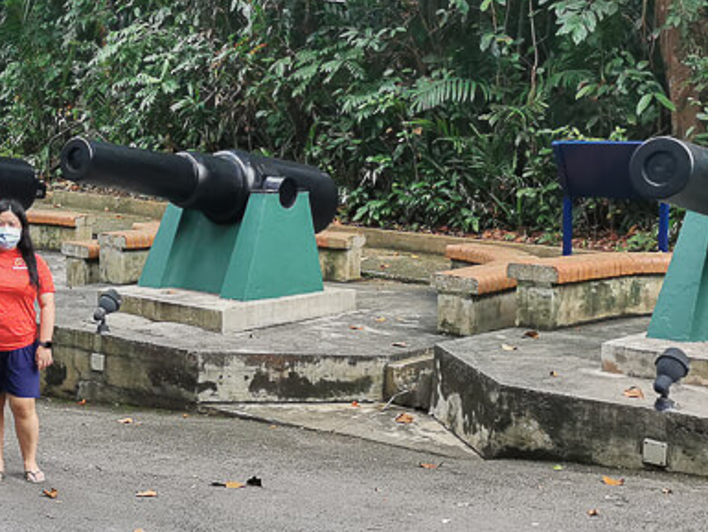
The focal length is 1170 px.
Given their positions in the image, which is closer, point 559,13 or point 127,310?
point 127,310

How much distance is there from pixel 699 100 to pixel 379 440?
5.91 m

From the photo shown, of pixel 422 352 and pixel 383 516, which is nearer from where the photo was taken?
pixel 383 516

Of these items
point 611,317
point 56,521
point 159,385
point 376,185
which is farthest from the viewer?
point 376,185

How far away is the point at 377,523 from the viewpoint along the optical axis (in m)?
4.06

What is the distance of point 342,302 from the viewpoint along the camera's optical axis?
25.5 feet

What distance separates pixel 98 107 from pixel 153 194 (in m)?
8.77

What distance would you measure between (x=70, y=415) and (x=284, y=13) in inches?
299

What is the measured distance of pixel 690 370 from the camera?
536 cm

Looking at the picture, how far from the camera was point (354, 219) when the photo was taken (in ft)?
40.6

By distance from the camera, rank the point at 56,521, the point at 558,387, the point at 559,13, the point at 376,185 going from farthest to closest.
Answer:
the point at 376,185
the point at 559,13
the point at 558,387
the point at 56,521

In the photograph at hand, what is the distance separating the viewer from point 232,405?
20.2 feet

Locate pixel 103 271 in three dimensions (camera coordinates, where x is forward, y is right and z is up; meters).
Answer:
(8.85, -1.92, -0.04)

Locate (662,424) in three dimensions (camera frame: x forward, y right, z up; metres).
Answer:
(4.79, 1.21, -0.62)

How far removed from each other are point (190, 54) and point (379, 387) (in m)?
8.18

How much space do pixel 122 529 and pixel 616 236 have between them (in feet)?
25.2

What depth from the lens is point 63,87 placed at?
52.5 feet

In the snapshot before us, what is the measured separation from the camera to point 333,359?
20.7ft

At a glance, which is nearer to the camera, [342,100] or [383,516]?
[383,516]

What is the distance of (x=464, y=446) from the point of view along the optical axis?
5582 millimetres

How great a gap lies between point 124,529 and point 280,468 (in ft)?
3.70

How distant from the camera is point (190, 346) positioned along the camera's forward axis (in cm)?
628

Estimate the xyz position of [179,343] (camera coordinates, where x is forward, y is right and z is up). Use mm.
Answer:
(6395, -965, -428)
